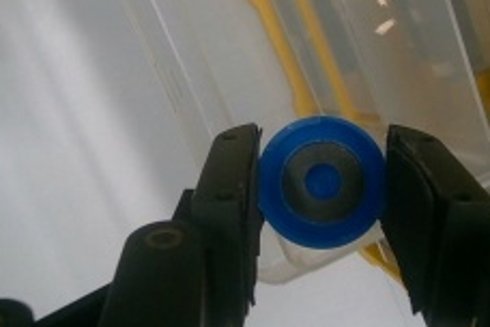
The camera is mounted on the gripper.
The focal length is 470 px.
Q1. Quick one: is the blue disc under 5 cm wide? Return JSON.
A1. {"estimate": true}

